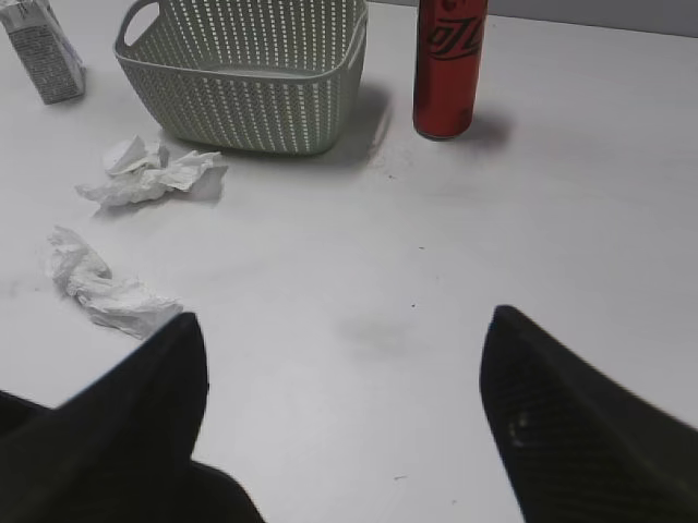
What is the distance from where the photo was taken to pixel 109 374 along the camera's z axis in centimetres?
9.1

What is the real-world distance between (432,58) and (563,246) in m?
0.182

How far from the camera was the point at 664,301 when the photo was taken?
35.8 centimetres

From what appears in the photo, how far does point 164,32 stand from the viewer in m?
0.505

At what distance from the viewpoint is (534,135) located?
18.82 inches

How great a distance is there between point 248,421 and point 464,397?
5.21 inches

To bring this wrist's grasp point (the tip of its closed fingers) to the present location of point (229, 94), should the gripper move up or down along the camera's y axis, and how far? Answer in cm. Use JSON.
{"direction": "up", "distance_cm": 13.8}

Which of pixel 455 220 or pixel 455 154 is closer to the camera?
pixel 455 220

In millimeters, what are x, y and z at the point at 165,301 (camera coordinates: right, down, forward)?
(-135, 43, 389)

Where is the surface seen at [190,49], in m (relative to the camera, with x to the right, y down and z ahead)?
(-0.163, -0.194, 0.544)

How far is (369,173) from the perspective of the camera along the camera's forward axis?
1.519 ft

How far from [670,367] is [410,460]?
6.63 inches

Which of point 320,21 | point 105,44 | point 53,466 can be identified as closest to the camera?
point 53,466

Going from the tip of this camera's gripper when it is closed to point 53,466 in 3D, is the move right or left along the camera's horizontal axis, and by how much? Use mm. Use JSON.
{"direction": "left", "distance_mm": 36}

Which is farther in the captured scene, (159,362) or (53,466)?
(159,362)

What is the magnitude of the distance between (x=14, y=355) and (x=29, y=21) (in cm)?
31.8

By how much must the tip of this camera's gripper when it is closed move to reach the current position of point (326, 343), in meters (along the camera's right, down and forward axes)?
(-0.015, 0.043, 0.236)

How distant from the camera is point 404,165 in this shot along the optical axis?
466 millimetres

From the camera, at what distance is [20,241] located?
1.461 ft

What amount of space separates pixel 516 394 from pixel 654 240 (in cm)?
34.7

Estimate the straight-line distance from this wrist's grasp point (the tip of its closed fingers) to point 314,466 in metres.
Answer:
0.213

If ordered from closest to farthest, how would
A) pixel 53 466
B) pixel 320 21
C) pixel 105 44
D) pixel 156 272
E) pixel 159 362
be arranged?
pixel 53 466, pixel 159 362, pixel 156 272, pixel 320 21, pixel 105 44

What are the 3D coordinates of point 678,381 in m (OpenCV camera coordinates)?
(0.195, 0.084, 0.321)

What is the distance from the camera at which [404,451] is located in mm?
308

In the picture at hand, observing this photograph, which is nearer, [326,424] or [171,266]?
[326,424]

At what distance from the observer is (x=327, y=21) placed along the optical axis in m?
0.519

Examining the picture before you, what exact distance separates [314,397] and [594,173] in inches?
11.41
